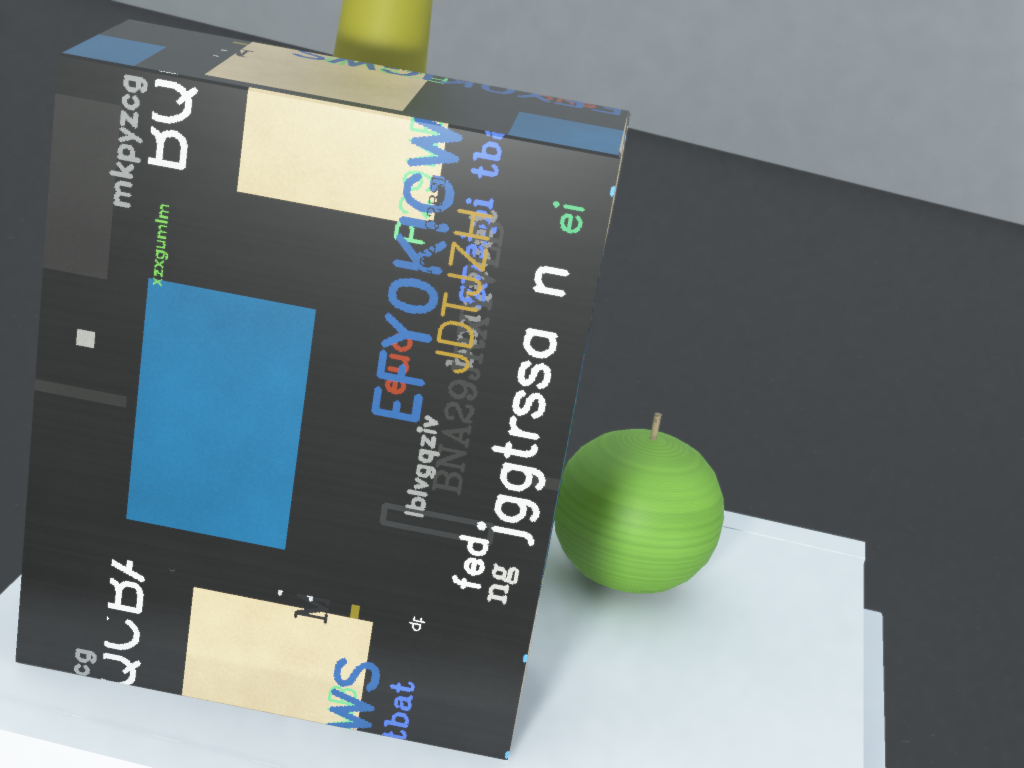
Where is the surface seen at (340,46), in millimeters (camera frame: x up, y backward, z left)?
(111, -590, 56)

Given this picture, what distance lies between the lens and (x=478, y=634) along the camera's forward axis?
21.26 inches

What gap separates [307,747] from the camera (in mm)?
544

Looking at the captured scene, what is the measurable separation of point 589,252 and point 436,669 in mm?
140

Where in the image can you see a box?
(306, 379)

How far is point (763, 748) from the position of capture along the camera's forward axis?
1.922ft

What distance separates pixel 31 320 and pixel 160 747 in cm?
201.6

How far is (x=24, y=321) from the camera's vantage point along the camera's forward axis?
245.2cm

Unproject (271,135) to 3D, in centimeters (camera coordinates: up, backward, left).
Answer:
(6.8, -49.4, 6.6)

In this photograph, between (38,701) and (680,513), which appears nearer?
(38,701)

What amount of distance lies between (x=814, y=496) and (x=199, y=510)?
185.9cm

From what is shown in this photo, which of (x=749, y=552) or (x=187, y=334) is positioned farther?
(x=749, y=552)

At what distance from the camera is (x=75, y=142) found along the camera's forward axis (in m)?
0.50

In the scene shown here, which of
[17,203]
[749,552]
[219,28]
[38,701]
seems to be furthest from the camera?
[219,28]

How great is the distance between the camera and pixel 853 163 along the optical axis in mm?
4041

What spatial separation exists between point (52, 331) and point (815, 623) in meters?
0.31

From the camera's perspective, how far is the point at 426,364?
1.679 ft

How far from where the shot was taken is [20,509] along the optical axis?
1.94 m
